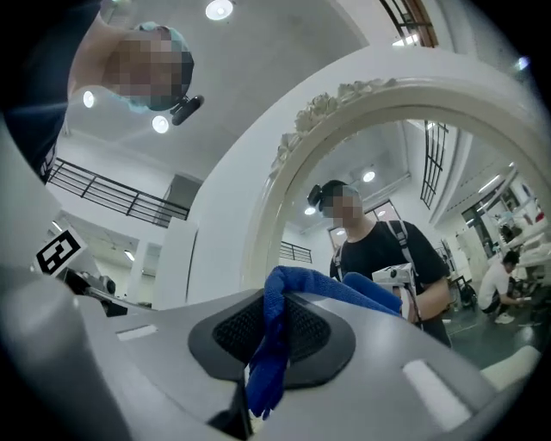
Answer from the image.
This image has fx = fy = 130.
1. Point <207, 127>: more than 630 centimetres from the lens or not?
Nope.
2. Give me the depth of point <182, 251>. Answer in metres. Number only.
0.925
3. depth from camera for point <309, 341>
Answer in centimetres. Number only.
6.4
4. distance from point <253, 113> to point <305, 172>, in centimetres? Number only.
400.4
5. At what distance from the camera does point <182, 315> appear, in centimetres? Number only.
4.9
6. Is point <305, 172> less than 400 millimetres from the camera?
Yep.
